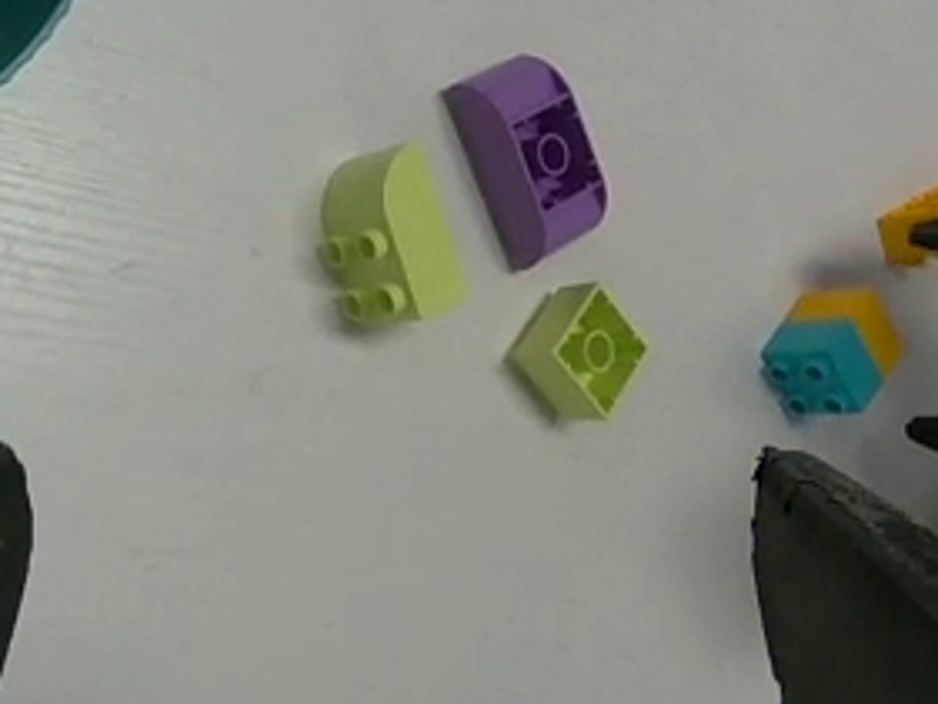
If the image were mirrored left-to-right, which side would the purple brick at (519,125) be on relative to the cyan lego brick at (816,365), left or right?
[A] left [B] right
B
If I exchange the positions of the purple brick at (519,125) and the cyan lego brick at (816,365), which way does the purple brick at (519,125) travel in this photo, left or right?
[A] left [B] right
B
